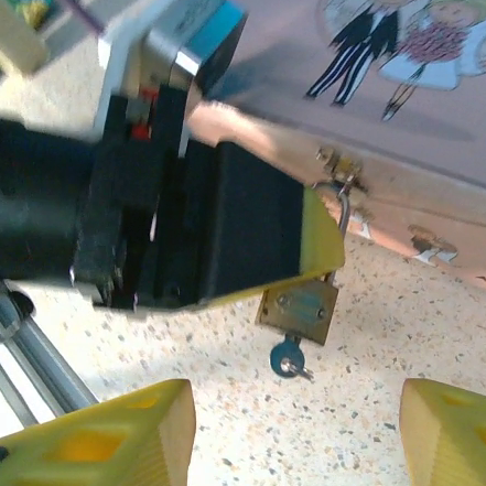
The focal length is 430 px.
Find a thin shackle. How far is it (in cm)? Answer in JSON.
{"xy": [347, 205], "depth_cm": 19.8}
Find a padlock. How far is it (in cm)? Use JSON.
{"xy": [300, 306], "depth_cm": 17.5}
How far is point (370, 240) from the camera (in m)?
0.255
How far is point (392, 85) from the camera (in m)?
0.191
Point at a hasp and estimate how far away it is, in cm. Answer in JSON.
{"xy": [338, 171], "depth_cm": 19.8}
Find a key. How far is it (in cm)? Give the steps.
Location: (288, 364)
Opposite edges: (274, 367), (304, 357)
Size in the image = sqrt((304 - 274)^2 + (367 - 357)^2) = 32 px
Actual size: about 1.3 cm
Distance from the camera = focal length * actual size / size in the image = 430 * 1.3 / 32 = 17.5 cm
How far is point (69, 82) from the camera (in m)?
0.417
